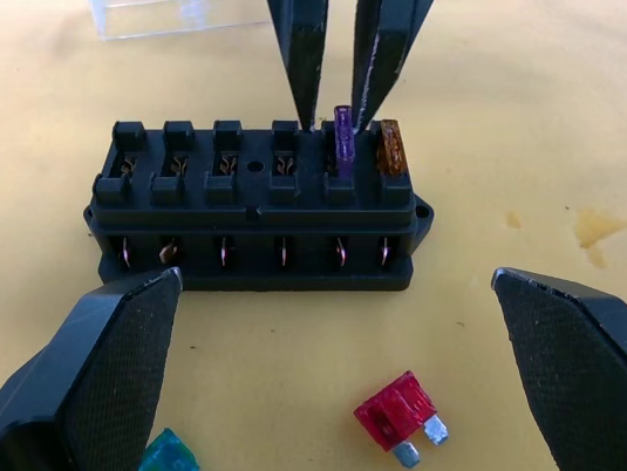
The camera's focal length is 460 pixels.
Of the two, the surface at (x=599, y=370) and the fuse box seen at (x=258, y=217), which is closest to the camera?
the surface at (x=599, y=370)

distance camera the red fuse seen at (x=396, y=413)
around 0.120 metres

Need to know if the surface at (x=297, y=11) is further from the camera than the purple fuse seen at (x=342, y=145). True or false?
false

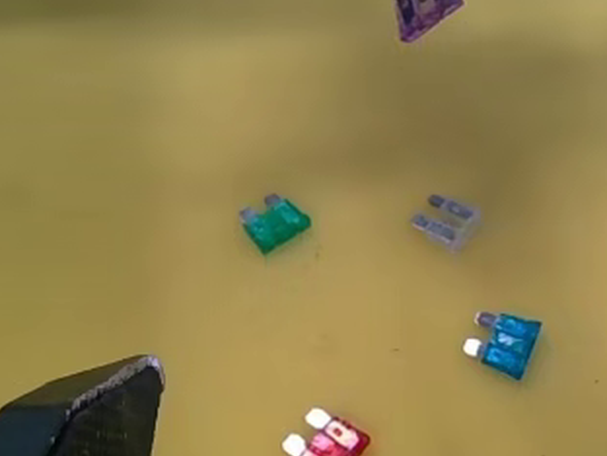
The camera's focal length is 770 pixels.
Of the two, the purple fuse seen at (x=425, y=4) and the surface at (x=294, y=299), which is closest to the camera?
the purple fuse seen at (x=425, y=4)

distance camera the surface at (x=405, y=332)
around 0.224 metres

